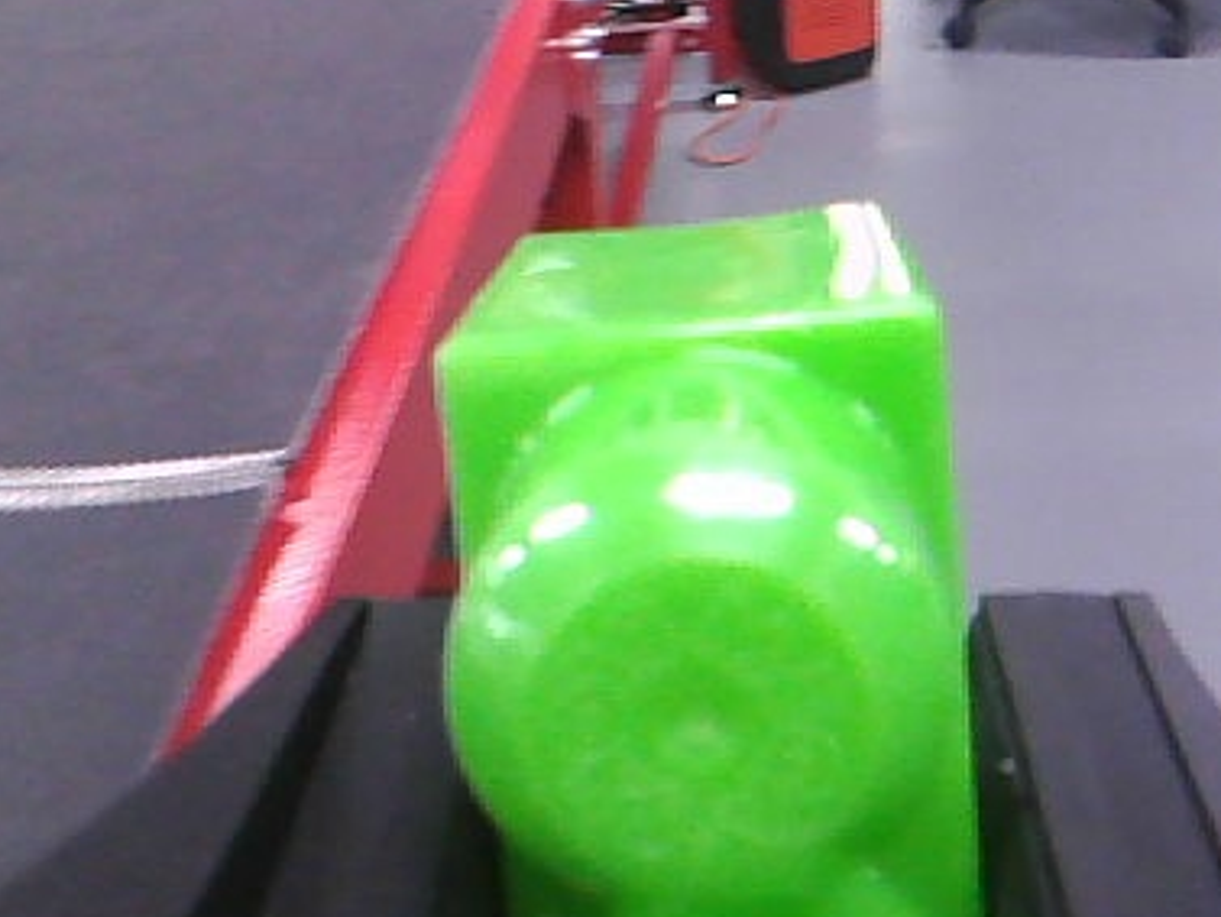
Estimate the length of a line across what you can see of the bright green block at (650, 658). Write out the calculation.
Physical size ≈ 3.0 cm
Edges: (450, 668), (961, 643)
Size in pixels = √((961 - 450)² + (668 - 643)²) = 512 px
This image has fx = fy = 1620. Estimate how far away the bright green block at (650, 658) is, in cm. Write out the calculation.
Depth = focal length · physical size / size in pixels = 1620 · 3.0 / 512 = 9.5 cm
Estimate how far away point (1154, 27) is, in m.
2.927
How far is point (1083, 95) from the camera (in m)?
2.726
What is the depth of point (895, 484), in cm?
10.3
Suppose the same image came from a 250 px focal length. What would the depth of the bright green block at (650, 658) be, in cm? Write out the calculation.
Depth = focal length · physical size / size in pixels = 250 · 3.0 / 512 = 1.5 cm
